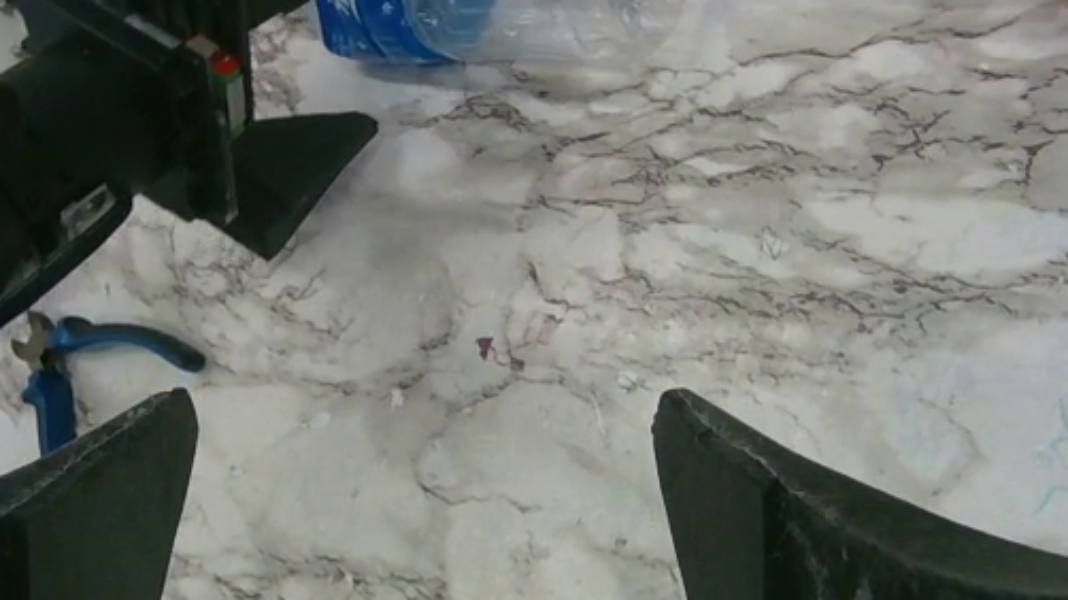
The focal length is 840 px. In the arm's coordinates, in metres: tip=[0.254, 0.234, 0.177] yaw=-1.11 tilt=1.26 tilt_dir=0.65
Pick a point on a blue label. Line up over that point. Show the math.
Blue label: pixel (364, 24)
Spot straight below the gripper: (691, 492)
Error right in the picture ~ -0.103 m
Error up in the picture ~ 0.197 m
Picture right, in the arm's axes = (cos(yaw), sin(yaw)) = (cos(-1.11), sin(-1.11)) = (0.445, -0.896)
Picture up, in the arm's axes = (-sin(yaw), cos(yaw)) = (0.896, 0.445)
Move = error right * picture right + error up * picture up = -0.103 * (0.445, -0.896) + 0.197 * (0.896, 0.445) = (0.131, 0.180) m
New position = tip + move = (0.254, 0.234) + (0.131, 0.180) = (0.385, 0.414) m
Length of the move = sqrt(0.131**2 + 0.180**2) = 0.223 m
Lined up already (within 0.02 m)? 0.223 >= 0.02, so no
